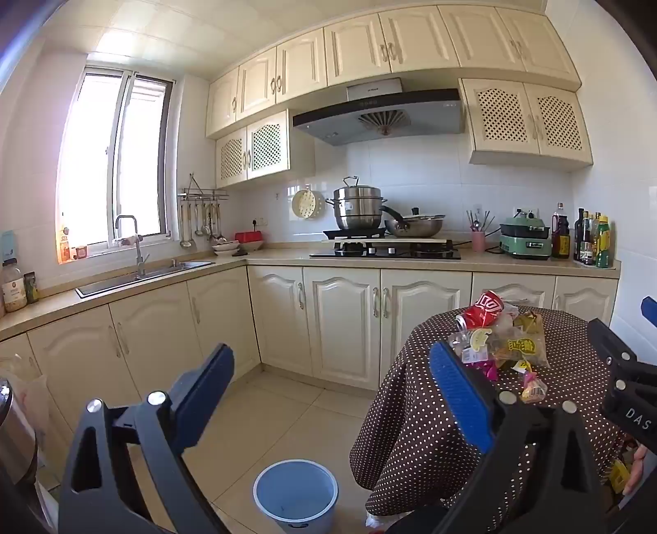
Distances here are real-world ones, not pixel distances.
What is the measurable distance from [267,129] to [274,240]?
0.90m

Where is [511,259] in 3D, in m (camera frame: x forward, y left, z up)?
(0.953, -0.835, 0.071)

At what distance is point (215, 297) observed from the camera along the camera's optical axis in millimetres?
1269

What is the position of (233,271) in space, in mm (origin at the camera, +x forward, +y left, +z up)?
(1387, 565, 20)

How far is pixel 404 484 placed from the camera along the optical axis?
0.32 metres

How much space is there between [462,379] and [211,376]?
0.10 m

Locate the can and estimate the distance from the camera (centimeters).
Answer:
(487,308), 42.7 centimeters

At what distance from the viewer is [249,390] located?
1412 millimetres

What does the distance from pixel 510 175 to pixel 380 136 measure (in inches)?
34.44

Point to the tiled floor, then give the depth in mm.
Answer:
[279,411], 1228 mm

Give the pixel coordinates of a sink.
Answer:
[135, 278]

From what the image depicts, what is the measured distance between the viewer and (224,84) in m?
1.48

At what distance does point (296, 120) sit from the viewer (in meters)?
1.22

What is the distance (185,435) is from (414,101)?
131.0cm

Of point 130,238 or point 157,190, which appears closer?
point 130,238

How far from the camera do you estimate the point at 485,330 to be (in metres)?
0.39

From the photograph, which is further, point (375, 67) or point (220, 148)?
point (220, 148)

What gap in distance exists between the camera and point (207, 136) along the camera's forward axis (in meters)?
1.66

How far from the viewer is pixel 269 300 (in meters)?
1.46

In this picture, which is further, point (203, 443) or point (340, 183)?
point (340, 183)

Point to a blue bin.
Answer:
(296,495)
